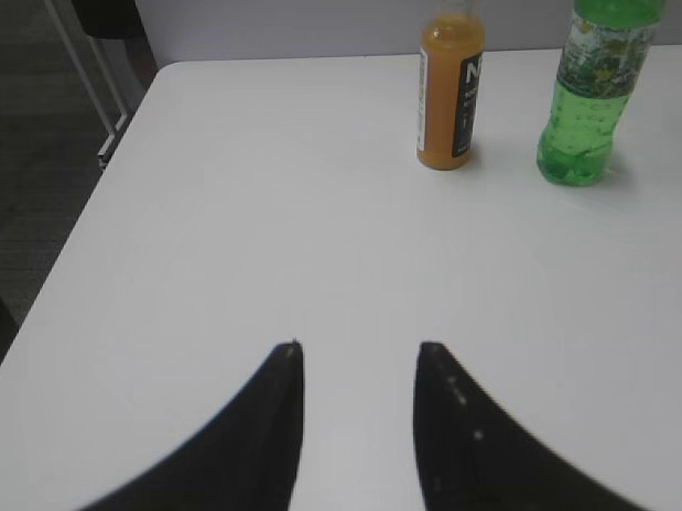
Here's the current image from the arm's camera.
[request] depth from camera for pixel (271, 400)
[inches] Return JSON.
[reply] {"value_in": 3.6}
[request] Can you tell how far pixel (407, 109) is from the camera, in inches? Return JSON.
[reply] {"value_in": 22.3}
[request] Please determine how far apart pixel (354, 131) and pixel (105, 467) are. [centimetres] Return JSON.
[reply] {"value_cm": 36.4}
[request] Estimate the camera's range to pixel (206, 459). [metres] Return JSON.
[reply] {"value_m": 0.075}
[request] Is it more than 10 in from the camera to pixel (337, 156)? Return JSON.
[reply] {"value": true}
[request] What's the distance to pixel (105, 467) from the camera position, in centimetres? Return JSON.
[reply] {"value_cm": 33.3}
